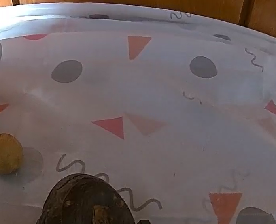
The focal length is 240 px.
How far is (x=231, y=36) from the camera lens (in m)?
0.362

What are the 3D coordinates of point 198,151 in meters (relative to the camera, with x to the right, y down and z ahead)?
(0.043, 0.027, 0.168)

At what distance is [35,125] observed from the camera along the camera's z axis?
168 millimetres

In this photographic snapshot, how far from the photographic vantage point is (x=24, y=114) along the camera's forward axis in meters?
0.177

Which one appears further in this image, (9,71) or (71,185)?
(9,71)

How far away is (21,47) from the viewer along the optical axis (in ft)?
0.775

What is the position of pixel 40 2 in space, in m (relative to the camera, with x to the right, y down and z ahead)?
(-0.153, -0.193, 0.362)

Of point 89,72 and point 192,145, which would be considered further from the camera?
point 89,72

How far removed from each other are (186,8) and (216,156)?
0.967ft

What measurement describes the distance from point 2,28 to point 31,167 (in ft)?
0.944

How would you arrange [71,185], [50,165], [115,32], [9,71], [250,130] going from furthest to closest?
[115,32], [9,71], [250,130], [50,165], [71,185]

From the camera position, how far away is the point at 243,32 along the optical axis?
1.224ft

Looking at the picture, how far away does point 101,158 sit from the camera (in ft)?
0.498

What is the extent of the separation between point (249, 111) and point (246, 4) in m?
0.251

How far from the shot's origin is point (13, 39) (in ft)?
0.784

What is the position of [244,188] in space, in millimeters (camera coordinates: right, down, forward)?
(74, 47, 147)

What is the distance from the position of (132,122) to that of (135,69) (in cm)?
7.5

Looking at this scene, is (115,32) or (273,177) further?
(115,32)

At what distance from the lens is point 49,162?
0.143 m

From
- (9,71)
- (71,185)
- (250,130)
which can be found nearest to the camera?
(71,185)

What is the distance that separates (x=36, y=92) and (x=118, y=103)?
74 millimetres

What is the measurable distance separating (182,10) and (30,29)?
0.783 ft

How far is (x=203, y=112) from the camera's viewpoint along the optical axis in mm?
206
